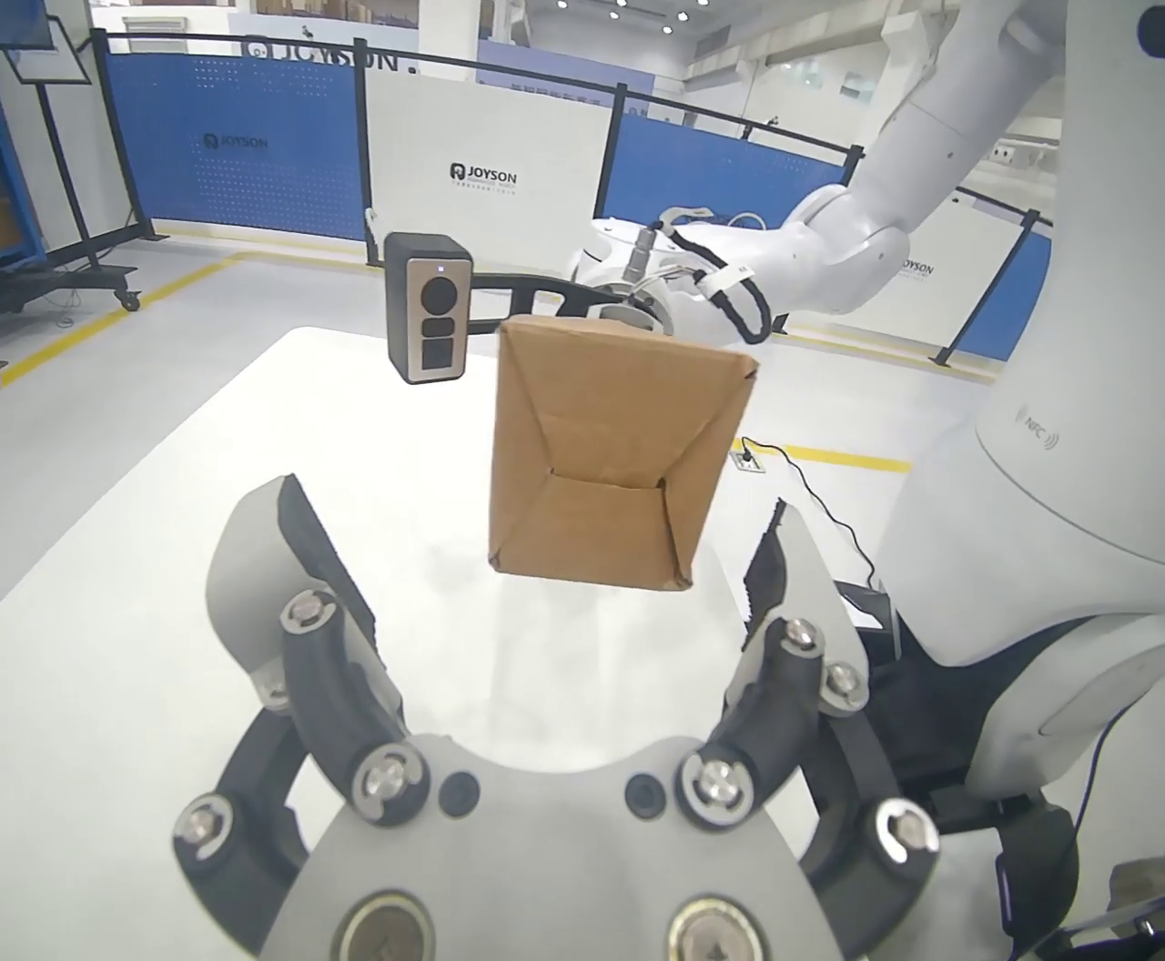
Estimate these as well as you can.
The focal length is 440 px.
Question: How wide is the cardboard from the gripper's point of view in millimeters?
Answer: 74

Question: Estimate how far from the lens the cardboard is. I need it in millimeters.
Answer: 135

